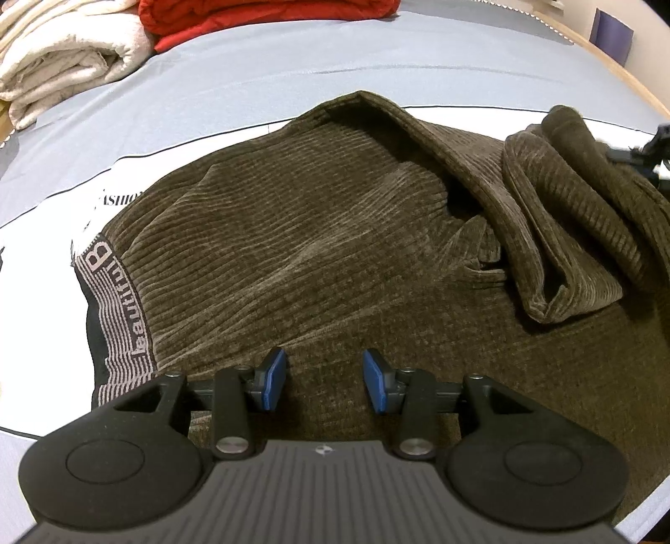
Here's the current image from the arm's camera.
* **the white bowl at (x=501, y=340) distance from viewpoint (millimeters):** Not in view
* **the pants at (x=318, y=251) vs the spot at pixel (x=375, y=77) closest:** pants at (x=318, y=251)
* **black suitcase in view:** False
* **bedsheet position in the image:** (x=335, y=63)
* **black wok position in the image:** No black wok visible
